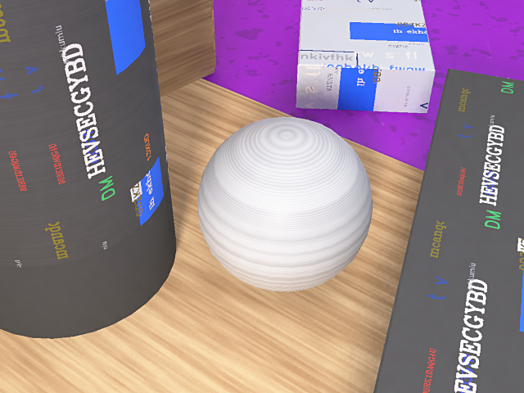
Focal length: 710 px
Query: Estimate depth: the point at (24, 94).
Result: 194 millimetres
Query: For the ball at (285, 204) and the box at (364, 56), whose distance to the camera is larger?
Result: the box
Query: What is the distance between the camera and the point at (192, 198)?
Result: 322 millimetres
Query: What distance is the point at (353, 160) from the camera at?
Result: 255 millimetres
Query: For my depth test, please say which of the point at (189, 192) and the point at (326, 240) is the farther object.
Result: the point at (189, 192)
